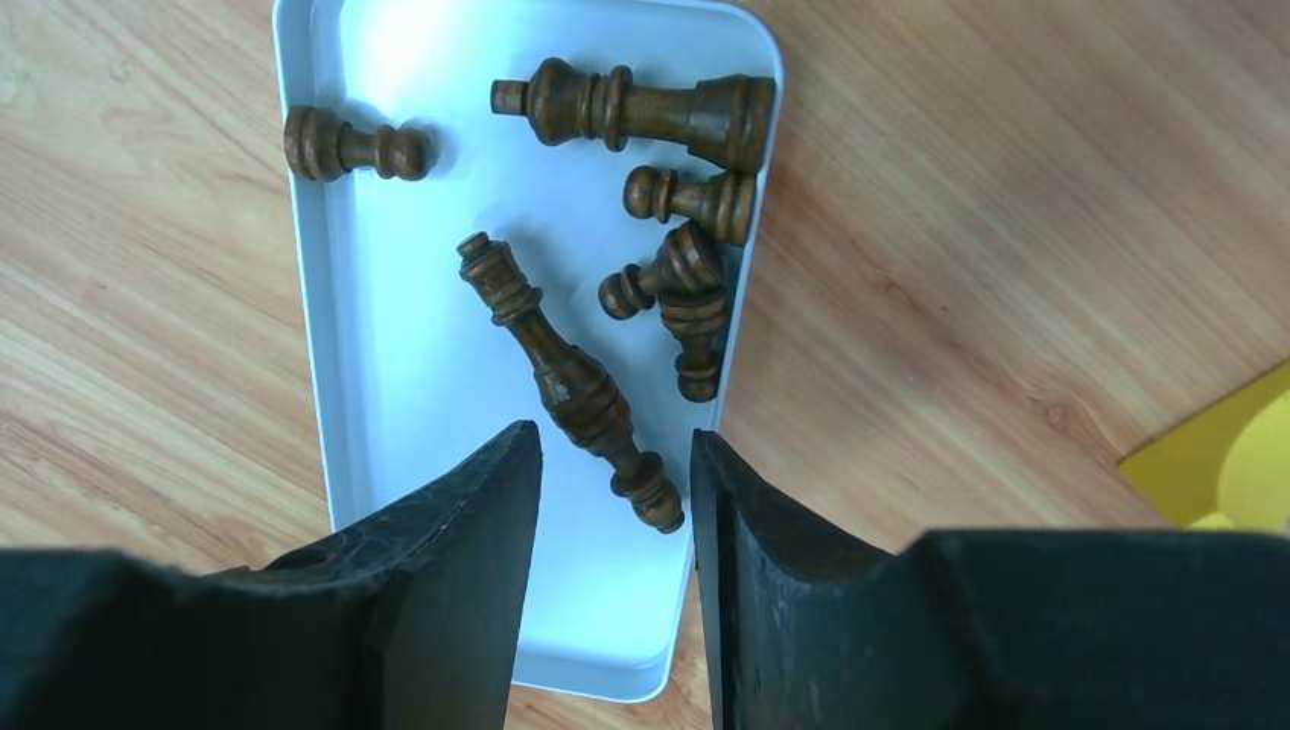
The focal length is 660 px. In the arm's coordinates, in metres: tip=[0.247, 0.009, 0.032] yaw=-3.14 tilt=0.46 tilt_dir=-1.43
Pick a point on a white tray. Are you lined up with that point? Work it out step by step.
White tray: pixel (423, 376)
Going straight down, the gripper lands at: (616, 424)
Offset right in the image ≈ -0.052 m
Offset up in the image ≈ 0.005 m
Image right, in the arm's axes = (cos(yaw), sin(yaw)) = (cos(-3.14), sin(-3.14)) = (-1.000, -0.002)
Image up, in the arm's axes = (-sin(yaw), cos(yaw)) = (0.002, -1.000)
Move = offset right × image right + offset up × image up = -0.052 × (-1.000, -0.002) + 0.005 × (0.002, -1.000) = (0.052, -0.005) m
Goal = tip + move = (0.247, 0.009) + (0.052, -0.005) = (0.299, 0.004) m
Distance to move = √(0.052² + (-0.005)²) = 0.052 m
Lined up (within 0.02 m)? 0.052 ≥ 0.02, so no
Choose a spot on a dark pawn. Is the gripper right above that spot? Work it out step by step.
Dark pawn: pixel (329, 148)
Going straight down, the gripper lands at: (616, 424)
Offset right in the image ≈ -0.059 m
Offset up in the image ≈ 0.063 m
Image right, in the arm's axes = (cos(yaw), sin(yaw)) = (cos(-3.14), sin(-3.14)) = (-1.000, -0.002)
Image up, in the arm's axes = (-sin(yaw), cos(yaw)) = (0.002, -1.000)
Move = offset right × image right + offset up × image up = -0.059 × (-1.000, -0.002) + 0.063 × (0.002, -1.000) = (0.059, -0.063) m
Goal = tip + move = (0.247, 0.009) + (0.059, -0.063) = (0.306, -0.054) m
Distance to move = √(0.059² + (-0.063)²) = 0.086 m
Lined up (within 0.02 m)? 0.086 ≥ 0.02, so no
